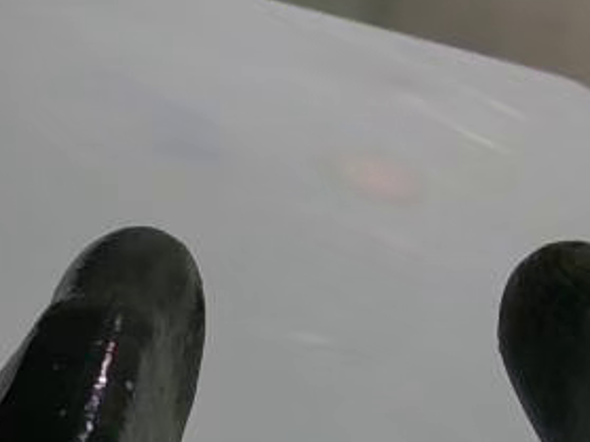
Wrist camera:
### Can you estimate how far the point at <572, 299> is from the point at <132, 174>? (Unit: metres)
~0.282 meters

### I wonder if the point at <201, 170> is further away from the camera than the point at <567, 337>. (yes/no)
yes

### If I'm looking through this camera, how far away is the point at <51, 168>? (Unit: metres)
~0.336 meters

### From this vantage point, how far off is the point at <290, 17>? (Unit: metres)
~0.729 meters

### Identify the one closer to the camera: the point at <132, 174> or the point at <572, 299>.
the point at <572, 299>

